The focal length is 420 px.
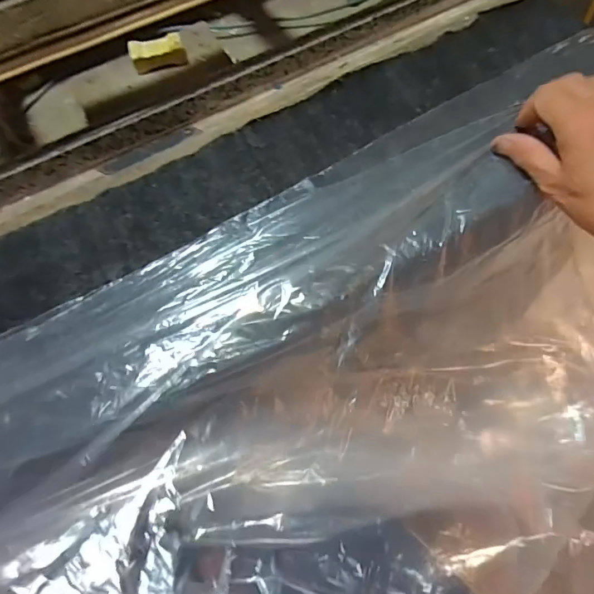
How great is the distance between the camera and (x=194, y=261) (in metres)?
0.336

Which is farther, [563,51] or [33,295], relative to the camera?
[563,51]

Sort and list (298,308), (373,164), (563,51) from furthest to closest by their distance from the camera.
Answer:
(563,51) → (373,164) → (298,308)

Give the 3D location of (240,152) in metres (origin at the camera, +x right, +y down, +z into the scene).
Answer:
(-0.051, -0.130, 0.374)

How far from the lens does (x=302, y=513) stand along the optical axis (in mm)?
377

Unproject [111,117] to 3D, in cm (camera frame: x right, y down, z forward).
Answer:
(-17.1, -16.6, 38.3)

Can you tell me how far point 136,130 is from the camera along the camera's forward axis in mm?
377

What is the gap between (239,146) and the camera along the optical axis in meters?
0.377

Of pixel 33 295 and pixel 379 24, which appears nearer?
pixel 33 295

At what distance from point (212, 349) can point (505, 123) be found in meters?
0.323

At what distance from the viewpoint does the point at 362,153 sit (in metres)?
0.371

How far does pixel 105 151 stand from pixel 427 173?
0.946 feet

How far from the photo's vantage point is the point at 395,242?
1.091ft

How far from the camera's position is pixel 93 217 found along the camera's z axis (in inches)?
14.17

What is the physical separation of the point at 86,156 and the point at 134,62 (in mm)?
103

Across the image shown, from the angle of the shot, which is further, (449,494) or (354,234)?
(449,494)

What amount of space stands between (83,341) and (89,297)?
0.037m

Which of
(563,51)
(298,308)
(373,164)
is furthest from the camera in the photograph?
(563,51)

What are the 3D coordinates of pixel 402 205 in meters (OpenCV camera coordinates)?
(0.088, -0.076, 0.345)

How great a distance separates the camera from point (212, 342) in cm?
30.3

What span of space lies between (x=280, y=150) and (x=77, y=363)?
24.4 centimetres

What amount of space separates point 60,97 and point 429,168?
371 mm

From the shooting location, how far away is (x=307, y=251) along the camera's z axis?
1.099 feet
